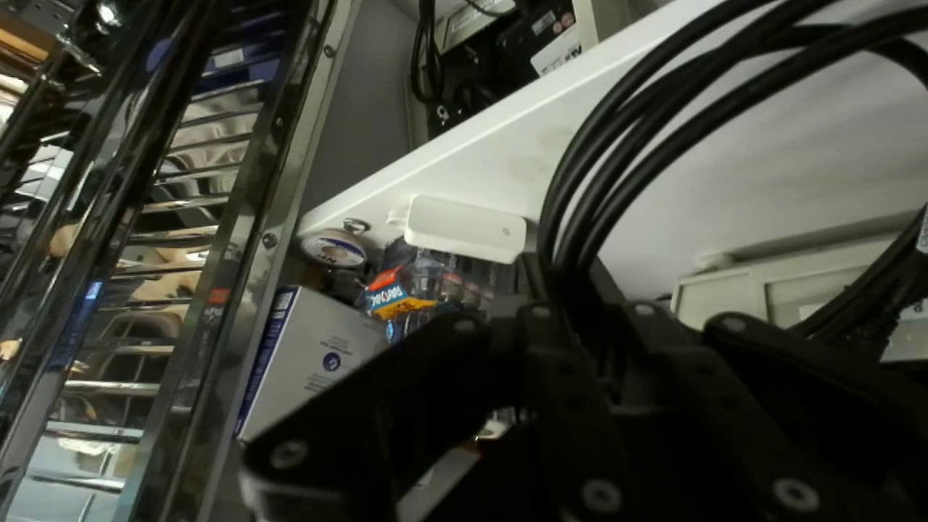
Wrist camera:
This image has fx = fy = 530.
how long the round-cornered white plastic block at (465, 228) is? Reply in plain English. Answer: It measures roughly 82 millimeters.
For a 46 millimeters opening, is the round-cornered white plastic block at (465, 228) narrow enough? True or false? Answer: true
